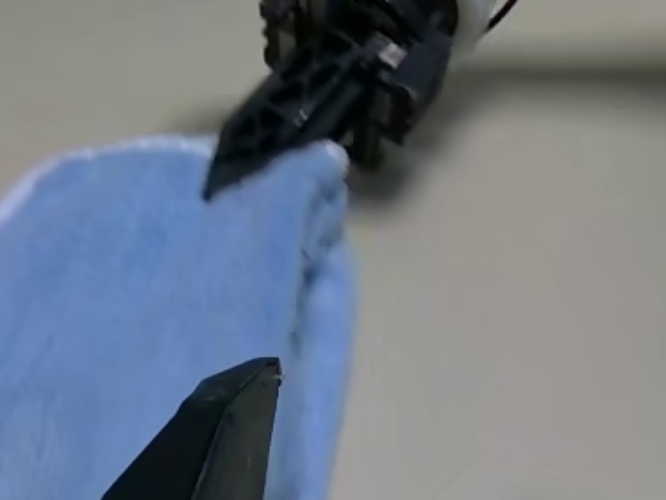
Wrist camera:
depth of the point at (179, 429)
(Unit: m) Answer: ~0.097 metres
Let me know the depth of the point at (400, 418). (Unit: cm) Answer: ~22.1 centimetres
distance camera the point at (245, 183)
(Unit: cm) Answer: ~27.0 centimetres
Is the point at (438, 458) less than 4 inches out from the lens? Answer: no
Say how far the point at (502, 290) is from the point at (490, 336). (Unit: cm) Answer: ~2.5 centimetres
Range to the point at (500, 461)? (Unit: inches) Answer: ~8.0 inches
